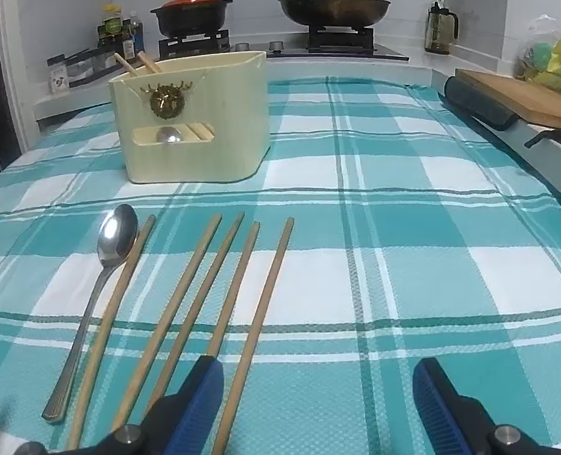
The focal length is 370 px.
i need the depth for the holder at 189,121 Roughly 346 mm.
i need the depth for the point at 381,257 Roughly 260 mm.
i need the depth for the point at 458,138 Roughly 480 mm.
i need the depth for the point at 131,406 Roughly 167 mm.
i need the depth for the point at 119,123 Roughly 361 mm.
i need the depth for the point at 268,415 Roughly 162 mm.
